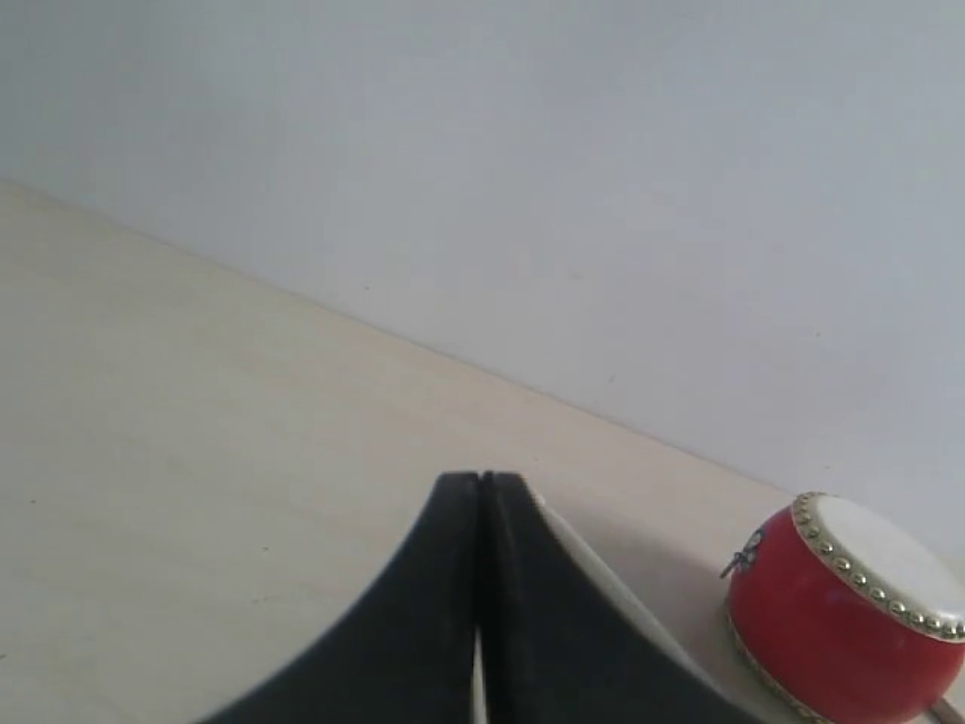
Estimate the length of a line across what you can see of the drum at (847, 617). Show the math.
Actual size ≈ 13.6 cm
Edge pixels: (775, 690), (918, 546)
Apparent size = √((918 - 775)² + (690 - 546)²) = 203 px
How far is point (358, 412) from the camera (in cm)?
55.7
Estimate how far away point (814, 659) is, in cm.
45.0
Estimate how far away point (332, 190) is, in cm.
64.8
